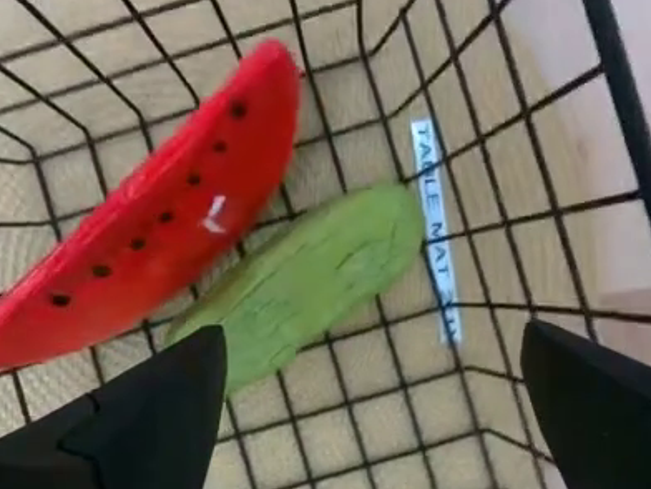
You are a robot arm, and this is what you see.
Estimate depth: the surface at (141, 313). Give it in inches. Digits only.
8.4
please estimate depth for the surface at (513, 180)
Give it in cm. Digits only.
23.8
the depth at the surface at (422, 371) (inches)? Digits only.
9.3
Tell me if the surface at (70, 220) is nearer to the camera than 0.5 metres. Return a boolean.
true
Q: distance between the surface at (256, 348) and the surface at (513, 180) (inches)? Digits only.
5.2
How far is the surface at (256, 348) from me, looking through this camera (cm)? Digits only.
19.8
